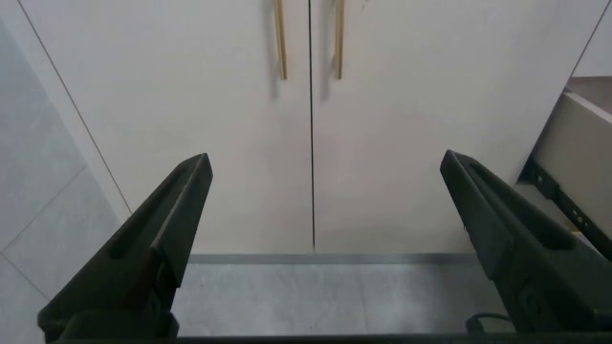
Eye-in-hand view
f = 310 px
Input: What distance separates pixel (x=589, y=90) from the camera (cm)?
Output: 48.8 cm.
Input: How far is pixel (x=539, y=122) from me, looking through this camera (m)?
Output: 0.517 m.
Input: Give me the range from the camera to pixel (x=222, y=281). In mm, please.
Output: 802 mm.
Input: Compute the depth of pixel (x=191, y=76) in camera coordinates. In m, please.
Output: 0.479 m.
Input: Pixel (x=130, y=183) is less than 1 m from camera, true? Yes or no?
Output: Yes.
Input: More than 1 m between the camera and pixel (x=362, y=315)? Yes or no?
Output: No.
